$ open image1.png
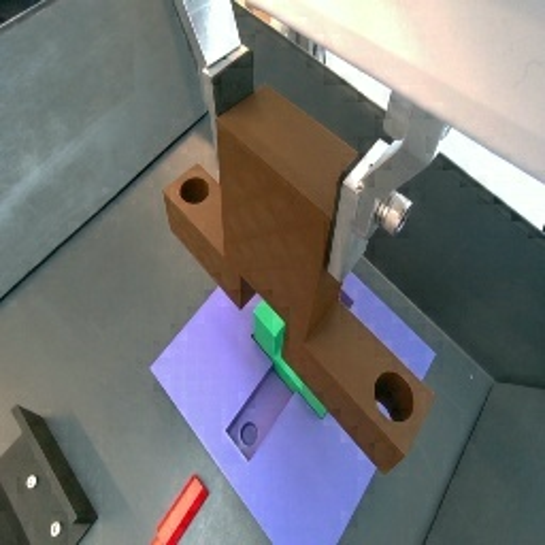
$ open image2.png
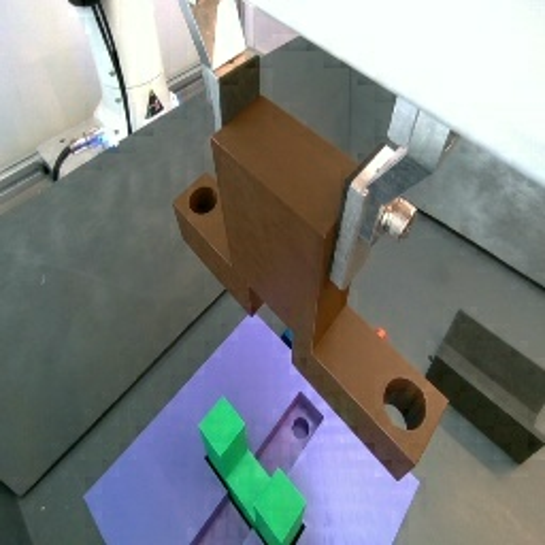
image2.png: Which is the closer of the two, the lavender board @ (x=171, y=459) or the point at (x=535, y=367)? the lavender board @ (x=171, y=459)
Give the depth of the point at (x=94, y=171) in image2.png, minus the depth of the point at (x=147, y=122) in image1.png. -12.8 cm
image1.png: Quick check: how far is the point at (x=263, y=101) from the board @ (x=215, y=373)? roughly 26.4 cm
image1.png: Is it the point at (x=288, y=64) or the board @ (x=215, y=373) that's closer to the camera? the board @ (x=215, y=373)
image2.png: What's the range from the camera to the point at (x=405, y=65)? roughly 6.9 cm
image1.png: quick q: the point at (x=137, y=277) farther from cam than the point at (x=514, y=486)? yes
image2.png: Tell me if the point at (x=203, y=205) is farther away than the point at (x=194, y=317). no
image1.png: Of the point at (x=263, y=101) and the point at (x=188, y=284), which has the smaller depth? the point at (x=263, y=101)
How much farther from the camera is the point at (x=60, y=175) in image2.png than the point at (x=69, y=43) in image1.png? 12.4 cm
